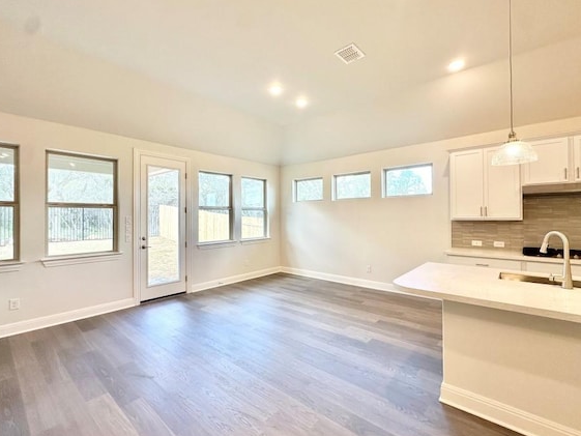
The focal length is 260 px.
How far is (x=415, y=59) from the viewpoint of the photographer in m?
3.13

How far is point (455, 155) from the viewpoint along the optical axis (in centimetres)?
413

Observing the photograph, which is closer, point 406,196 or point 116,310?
point 116,310

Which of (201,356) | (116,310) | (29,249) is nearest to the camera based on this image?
(201,356)

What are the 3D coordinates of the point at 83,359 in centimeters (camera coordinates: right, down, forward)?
(-207, 141, 257)

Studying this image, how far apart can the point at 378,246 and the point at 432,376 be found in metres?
2.96

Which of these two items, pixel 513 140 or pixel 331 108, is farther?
pixel 331 108

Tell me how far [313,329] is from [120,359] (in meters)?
2.11

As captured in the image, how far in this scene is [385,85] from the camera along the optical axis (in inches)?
147

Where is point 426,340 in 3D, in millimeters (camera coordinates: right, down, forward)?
(1532, 1383, 3029)

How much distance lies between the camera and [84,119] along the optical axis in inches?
138

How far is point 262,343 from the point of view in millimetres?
2967

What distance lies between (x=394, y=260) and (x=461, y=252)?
114cm

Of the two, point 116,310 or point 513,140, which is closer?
point 513,140

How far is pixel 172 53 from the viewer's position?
2.94 metres

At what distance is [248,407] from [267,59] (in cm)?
351

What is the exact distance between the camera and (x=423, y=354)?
8.90ft

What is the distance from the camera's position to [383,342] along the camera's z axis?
2.98 meters

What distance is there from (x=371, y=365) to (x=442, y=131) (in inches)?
146

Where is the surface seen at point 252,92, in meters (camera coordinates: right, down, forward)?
(-0.59, -1.92, 3.96)

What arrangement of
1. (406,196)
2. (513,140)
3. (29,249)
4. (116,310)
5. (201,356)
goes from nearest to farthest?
(513,140)
(201,356)
(29,249)
(116,310)
(406,196)

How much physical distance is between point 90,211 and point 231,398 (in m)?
3.40

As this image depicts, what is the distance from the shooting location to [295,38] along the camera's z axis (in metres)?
2.74
